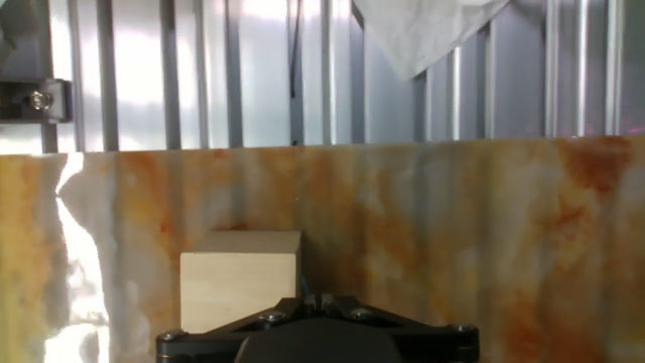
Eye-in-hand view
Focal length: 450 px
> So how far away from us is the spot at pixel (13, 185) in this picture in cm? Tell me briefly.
Somewhere near 29.7 centimetres.
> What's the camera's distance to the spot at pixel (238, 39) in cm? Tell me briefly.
The camera is 29.1 centimetres from the spot at pixel (238, 39).
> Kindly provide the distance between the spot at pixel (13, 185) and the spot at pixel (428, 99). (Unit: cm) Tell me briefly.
Close to 27.5 centimetres.
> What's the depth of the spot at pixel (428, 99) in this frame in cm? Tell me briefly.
Its depth is about 29.4 centimetres.
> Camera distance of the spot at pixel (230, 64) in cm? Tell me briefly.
29.2 centimetres from the camera.
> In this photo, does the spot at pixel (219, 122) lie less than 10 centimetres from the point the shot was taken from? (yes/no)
No
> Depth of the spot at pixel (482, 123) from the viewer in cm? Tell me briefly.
It's 29.5 centimetres away.
